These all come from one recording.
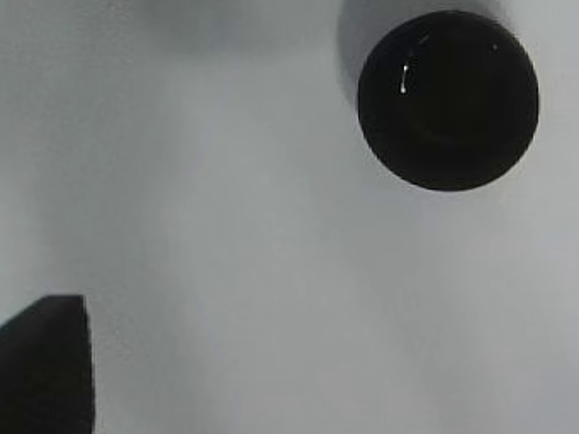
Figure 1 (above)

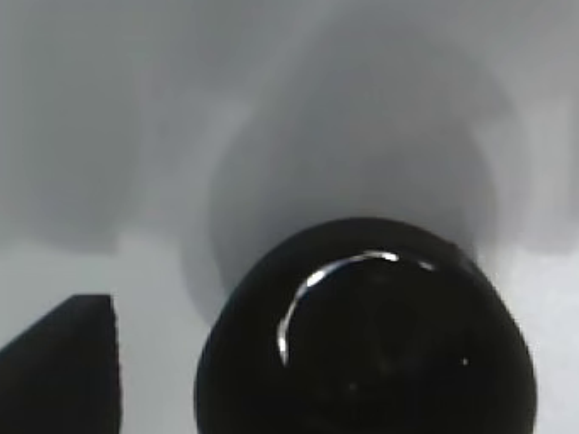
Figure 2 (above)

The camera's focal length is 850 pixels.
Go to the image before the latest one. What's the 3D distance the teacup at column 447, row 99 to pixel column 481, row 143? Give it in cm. 1.6 cm.
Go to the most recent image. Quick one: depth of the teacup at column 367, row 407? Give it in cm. 14.0 cm.
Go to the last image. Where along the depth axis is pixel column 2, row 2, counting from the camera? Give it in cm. 13.9 cm.
